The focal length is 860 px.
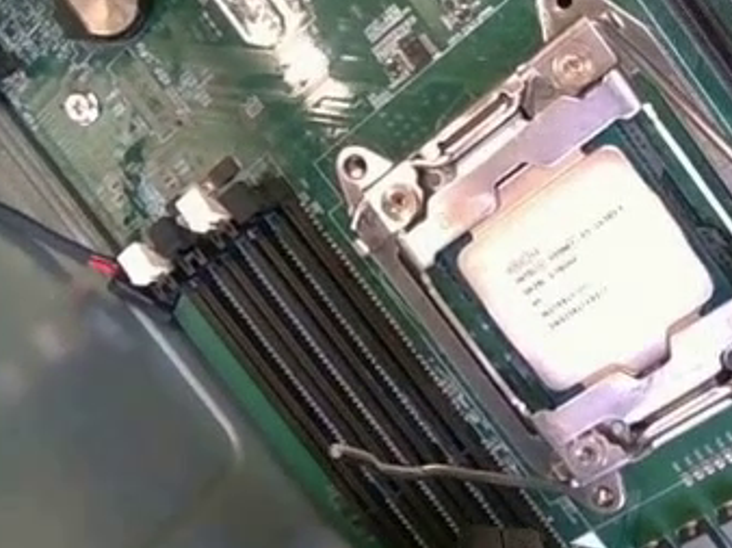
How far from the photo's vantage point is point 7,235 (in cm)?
19.7

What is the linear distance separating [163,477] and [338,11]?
10.9 centimetres

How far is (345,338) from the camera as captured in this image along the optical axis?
202 millimetres

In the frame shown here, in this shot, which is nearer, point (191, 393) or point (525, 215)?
point (525, 215)

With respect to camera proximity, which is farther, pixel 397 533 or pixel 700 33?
pixel 397 533

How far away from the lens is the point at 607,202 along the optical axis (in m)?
0.17

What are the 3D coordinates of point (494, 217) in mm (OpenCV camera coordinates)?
(28, -12, 181)

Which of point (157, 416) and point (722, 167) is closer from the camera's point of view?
point (722, 167)

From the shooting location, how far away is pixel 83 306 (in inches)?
7.94

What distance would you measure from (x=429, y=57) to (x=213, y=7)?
0.169ft

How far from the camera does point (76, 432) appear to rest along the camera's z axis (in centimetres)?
17.8

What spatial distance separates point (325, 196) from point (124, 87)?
5.6cm

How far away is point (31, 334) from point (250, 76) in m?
0.07

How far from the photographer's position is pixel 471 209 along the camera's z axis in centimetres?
18.2

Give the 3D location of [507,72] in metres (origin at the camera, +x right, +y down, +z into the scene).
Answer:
(0.030, -0.042, 0.181)

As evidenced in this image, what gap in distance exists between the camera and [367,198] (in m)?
0.19

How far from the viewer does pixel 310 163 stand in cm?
19.9

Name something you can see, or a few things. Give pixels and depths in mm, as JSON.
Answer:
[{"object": "cpu", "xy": [577, 284], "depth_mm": 177}]
